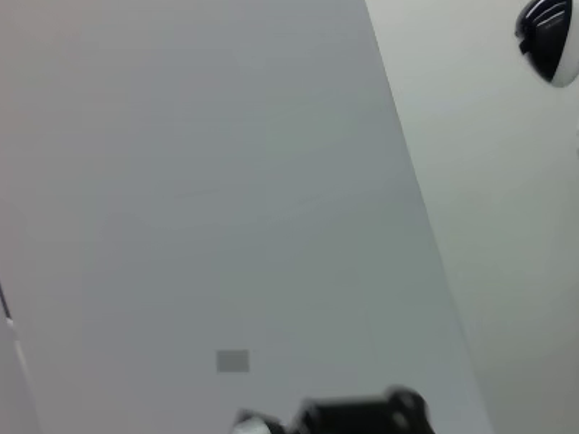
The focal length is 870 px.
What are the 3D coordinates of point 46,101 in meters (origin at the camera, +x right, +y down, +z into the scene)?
(-0.222, -0.106, 0.800)

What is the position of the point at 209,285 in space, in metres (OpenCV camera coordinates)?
(-0.073, 0.062, 0.786)

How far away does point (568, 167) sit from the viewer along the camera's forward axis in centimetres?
252.6

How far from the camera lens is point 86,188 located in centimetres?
79.9

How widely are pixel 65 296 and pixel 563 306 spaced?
2031 millimetres

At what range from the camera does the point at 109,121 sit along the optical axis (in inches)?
31.19

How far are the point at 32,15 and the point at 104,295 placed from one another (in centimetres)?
26.3

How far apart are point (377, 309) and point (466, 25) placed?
6.265 feet

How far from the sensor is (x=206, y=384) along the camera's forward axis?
791mm

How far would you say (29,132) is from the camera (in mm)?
804

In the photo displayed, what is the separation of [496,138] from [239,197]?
1.895 m

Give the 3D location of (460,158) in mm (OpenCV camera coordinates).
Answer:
(495, -168, 2576)

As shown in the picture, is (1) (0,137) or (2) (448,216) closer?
(1) (0,137)

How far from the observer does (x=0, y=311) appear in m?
0.812

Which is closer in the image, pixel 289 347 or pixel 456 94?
pixel 289 347

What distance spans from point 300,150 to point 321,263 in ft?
0.332

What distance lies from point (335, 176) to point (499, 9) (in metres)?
1.894

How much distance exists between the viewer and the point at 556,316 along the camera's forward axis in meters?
2.572

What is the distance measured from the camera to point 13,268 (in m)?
0.813

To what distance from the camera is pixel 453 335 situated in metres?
0.755
